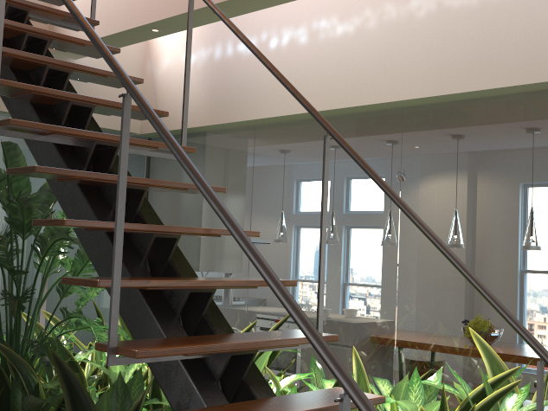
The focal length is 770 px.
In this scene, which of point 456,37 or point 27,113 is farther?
point 456,37

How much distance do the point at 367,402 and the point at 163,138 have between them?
85cm

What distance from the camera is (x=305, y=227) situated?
4654 millimetres

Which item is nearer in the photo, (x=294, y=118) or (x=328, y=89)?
(x=328, y=89)

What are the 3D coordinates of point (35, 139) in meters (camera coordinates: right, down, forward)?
(-0.83, -0.23, 2.74)

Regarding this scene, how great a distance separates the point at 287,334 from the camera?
8.06 ft

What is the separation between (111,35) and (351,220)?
1828mm

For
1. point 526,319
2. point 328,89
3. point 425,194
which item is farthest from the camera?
point 328,89

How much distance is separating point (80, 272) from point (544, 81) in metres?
2.43

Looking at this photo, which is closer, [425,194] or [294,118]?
[425,194]

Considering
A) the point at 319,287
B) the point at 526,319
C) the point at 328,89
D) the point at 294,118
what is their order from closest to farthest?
1. the point at 319,287
2. the point at 526,319
3. the point at 328,89
4. the point at 294,118

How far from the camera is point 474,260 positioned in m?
3.79

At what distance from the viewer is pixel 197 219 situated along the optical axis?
5.41 metres

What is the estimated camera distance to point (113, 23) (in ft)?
15.3

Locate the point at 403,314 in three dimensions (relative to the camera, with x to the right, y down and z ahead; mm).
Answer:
(695, 583, 4080)

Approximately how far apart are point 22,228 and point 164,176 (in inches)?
76.3

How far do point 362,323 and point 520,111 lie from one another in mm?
1460

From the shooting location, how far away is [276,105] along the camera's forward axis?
4.70 m

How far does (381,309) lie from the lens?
4.19m

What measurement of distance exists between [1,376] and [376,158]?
7.22 ft

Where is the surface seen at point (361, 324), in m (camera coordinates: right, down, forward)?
(0.49, 0.67, 4.28)

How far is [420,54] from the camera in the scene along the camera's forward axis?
12.9ft

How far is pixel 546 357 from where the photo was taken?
1971 mm
